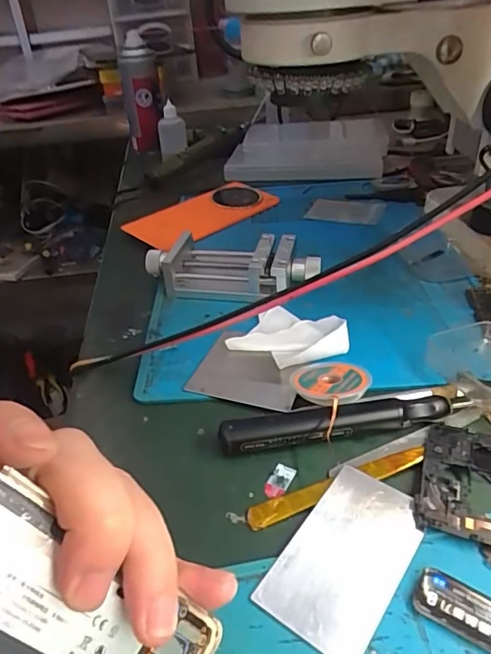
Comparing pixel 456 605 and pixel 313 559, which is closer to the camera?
pixel 456 605

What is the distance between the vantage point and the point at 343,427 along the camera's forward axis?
262 mm

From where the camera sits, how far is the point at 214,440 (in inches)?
10.81

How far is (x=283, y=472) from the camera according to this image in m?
0.26

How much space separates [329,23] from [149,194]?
0.33m

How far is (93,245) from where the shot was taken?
100.7 centimetres

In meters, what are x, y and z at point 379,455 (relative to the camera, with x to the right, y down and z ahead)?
(0.069, 0.066, 0.256)

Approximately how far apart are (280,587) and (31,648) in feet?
0.33

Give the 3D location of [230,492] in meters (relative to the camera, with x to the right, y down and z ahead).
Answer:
(-0.007, 0.082, 0.247)

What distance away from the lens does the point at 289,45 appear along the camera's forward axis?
310 millimetres

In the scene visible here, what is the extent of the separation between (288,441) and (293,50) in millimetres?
231

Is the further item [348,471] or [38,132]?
[38,132]

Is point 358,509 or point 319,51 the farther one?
point 319,51

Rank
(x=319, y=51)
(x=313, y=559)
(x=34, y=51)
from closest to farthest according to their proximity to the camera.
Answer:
(x=313, y=559), (x=319, y=51), (x=34, y=51)

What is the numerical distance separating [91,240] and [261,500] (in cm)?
89.8

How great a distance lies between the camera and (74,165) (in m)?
1.26

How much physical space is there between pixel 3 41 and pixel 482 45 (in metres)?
1.14

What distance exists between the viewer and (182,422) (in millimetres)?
287

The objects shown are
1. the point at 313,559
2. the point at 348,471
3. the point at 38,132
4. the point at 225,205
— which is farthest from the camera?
the point at 38,132

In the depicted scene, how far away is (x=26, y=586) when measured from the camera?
136mm

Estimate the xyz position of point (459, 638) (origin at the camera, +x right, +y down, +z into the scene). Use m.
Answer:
(0.079, 0.115, 0.184)

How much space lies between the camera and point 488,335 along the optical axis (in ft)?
1.05
